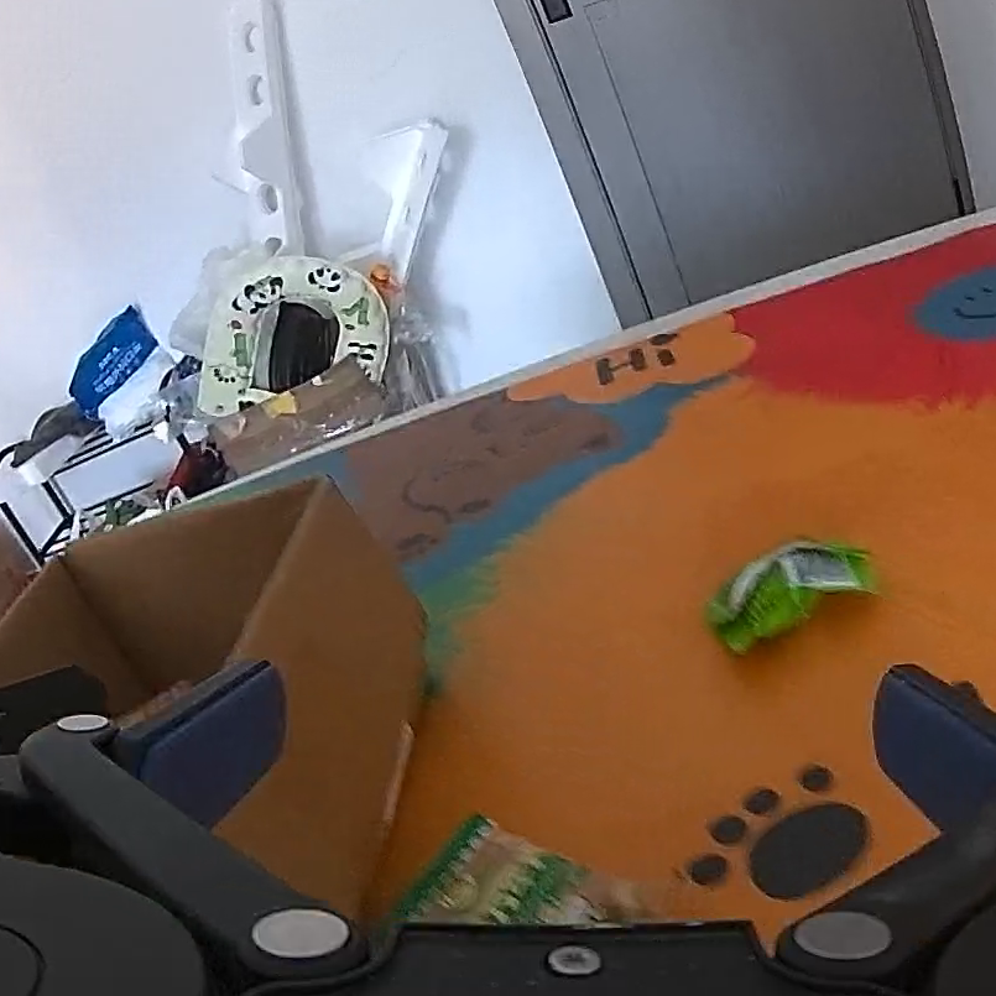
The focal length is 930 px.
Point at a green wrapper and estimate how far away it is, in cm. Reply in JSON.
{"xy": [785, 592], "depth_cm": 31.4}
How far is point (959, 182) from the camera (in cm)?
193.4
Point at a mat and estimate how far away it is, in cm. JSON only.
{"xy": [797, 437], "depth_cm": 43.6}
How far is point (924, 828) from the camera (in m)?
0.234
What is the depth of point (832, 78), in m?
1.835
